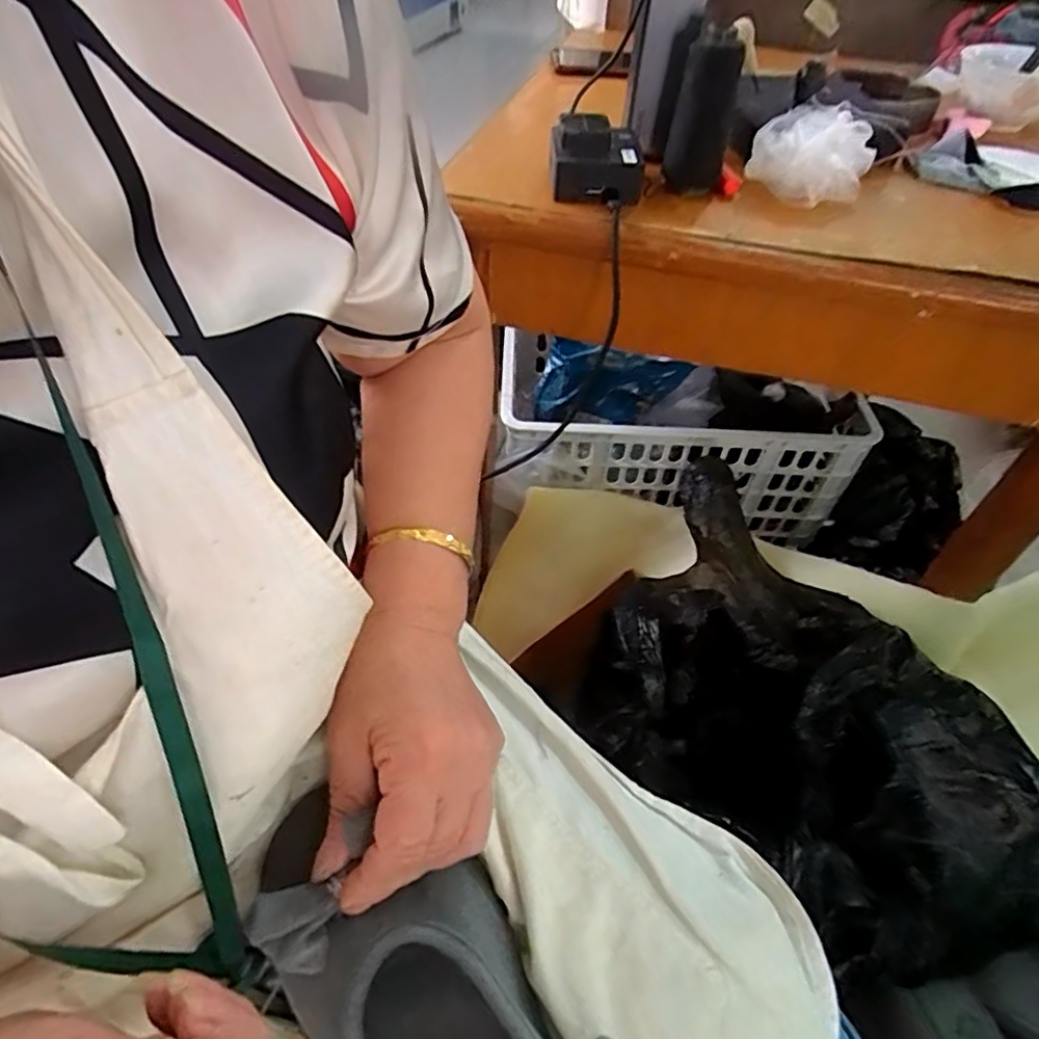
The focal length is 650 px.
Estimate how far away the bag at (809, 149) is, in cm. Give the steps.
Endpoints: (750, 156), (875, 156)
Real size ≈ 10.5 cm
Size in pixels = 875 - 750 = 125 px
Distance = focal length · real size / size in pixels = 650 · 10.5 / 125 = 54.6 cm
